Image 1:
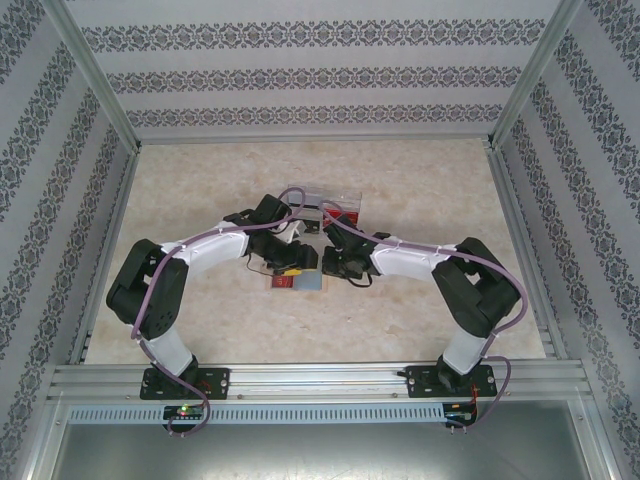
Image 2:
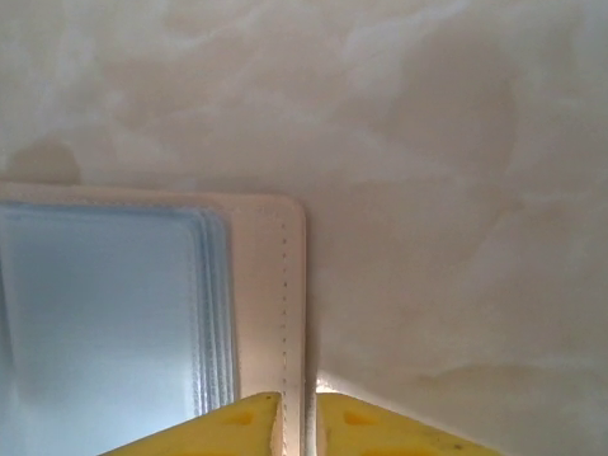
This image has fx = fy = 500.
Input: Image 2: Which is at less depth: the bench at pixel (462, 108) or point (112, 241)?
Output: It's the bench at pixel (462, 108).
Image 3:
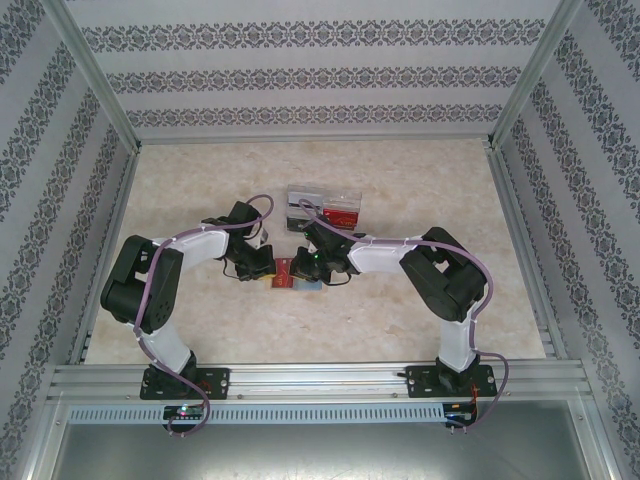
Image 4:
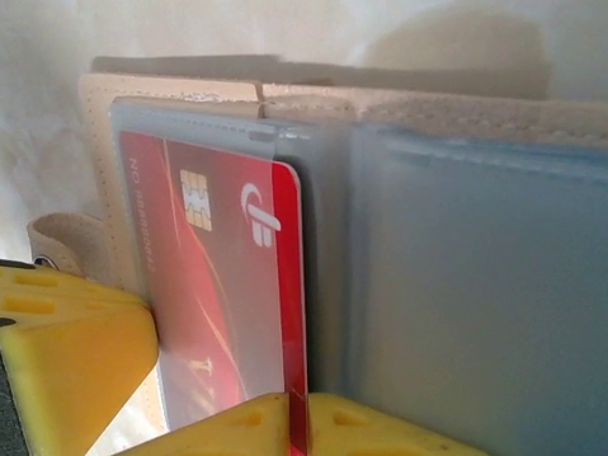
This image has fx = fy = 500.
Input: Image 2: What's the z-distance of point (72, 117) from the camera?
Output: 11.7 cm or so.
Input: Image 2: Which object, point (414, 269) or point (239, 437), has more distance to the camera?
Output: Point (414, 269) is further.
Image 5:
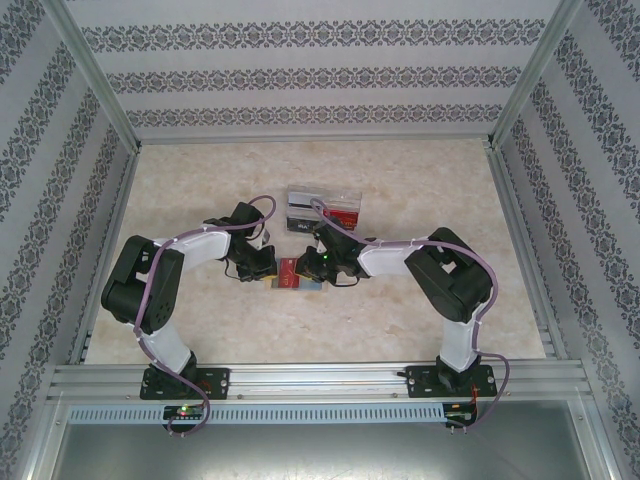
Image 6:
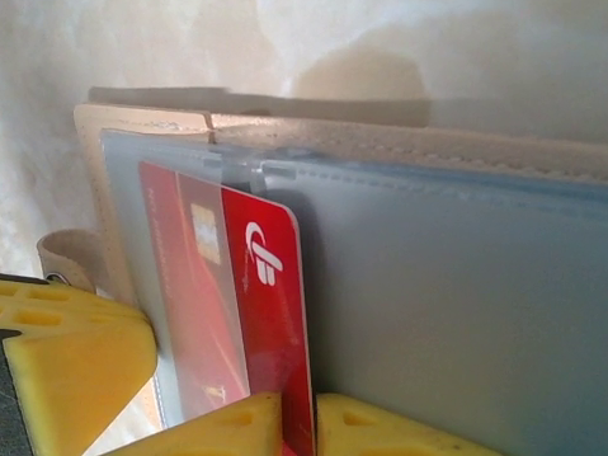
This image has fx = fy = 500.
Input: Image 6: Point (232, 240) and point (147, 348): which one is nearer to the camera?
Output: Going with point (232, 240).
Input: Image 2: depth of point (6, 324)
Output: The camera is 12.7 cm from point (6, 324).
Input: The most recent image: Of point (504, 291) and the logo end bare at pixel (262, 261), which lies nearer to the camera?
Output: Point (504, 291).
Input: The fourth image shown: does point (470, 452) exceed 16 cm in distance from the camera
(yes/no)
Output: No.
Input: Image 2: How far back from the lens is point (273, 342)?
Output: Roughly 10.4 cm from the viewpoint.
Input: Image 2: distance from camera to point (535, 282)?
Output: Around 8.6 cm.
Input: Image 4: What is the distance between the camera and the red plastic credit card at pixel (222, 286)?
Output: Approximately 9.7 cm.
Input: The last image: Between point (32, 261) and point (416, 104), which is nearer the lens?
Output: Going with point (416, 104).
